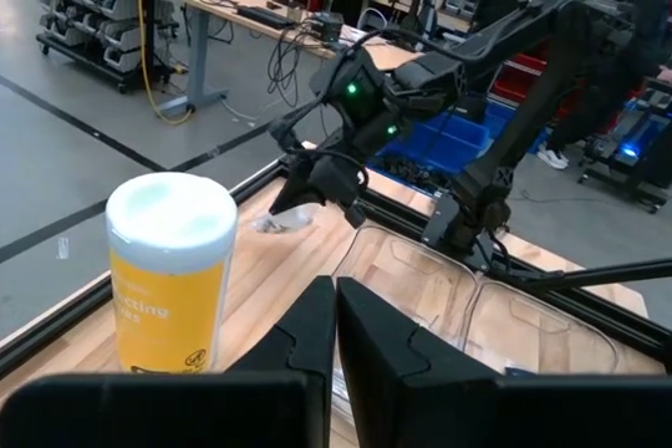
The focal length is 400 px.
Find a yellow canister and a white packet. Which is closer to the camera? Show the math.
Yellow canister: at (169, 210), depth ≈ 32.9 cm
White packet: at (286, 223), depth ≈ 68.5 cm
Compare the depths: 32.9 < 68.5
Answer: yellow canister
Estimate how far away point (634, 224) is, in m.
3.064
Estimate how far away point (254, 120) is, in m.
3.014
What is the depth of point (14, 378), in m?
0.399
